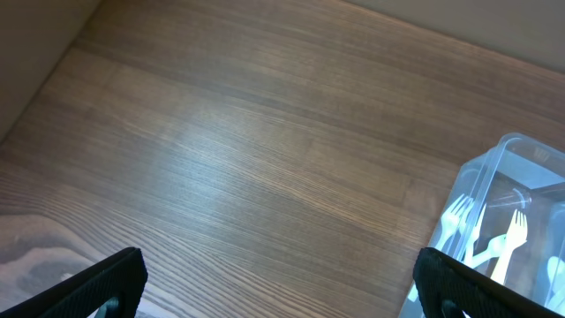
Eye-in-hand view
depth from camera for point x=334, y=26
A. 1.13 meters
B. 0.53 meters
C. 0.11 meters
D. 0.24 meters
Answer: B.
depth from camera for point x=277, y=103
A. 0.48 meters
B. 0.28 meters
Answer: A.
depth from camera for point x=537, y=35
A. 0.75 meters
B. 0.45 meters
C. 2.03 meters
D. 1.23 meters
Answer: B.
